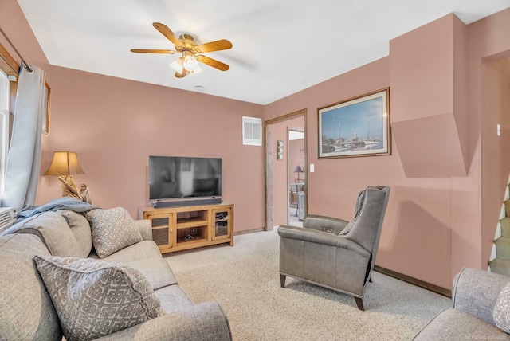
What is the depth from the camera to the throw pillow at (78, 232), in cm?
186.0
